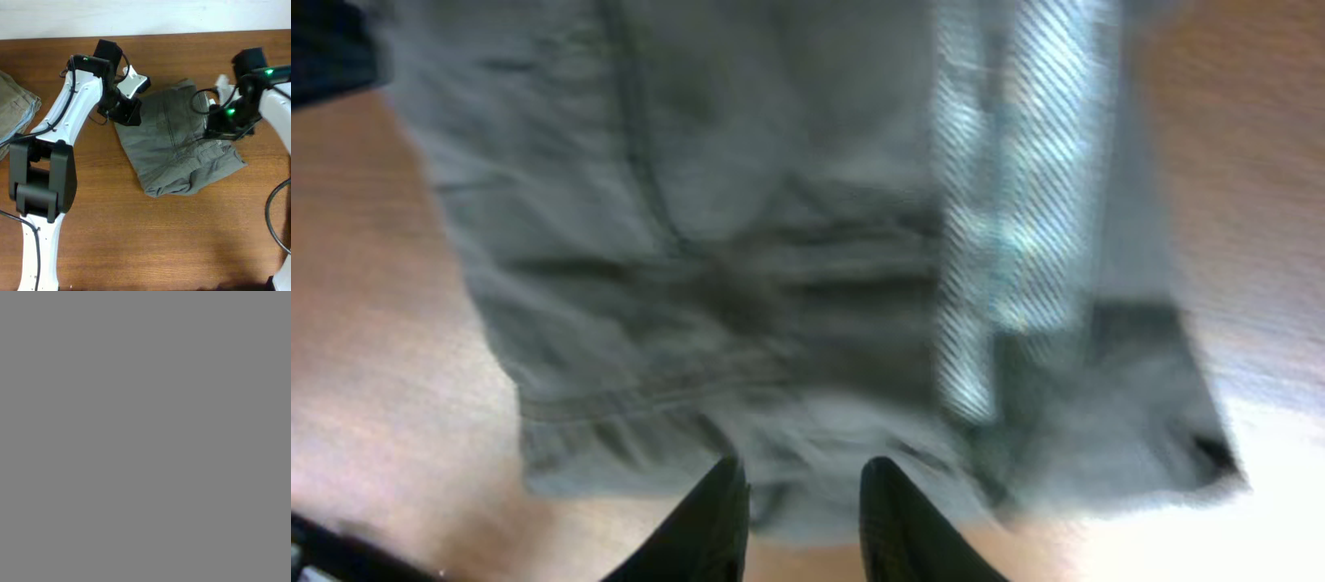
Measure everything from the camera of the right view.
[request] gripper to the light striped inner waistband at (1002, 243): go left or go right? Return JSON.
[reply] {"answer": "right"}
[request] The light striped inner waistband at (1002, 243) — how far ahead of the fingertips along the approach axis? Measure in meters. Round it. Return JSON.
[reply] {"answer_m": 0.09}
